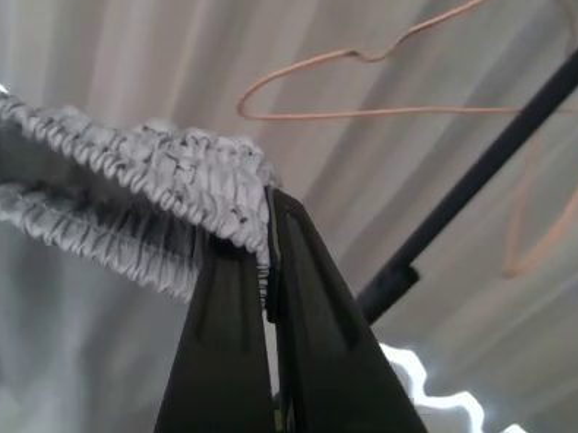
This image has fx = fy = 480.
**Question:** Give the depth of the spot at pixel x=208, y=92 relative to the camera.
**Answer:** 4 ft

**Question:** what is distance of the spot at pixel x=329, y=187 to the camera
**Answer:** 4 ft

**Question:** If I'm looking through this camera, how far away is the spot at pixel x=258, y=3?
**Answer:** 4 ft

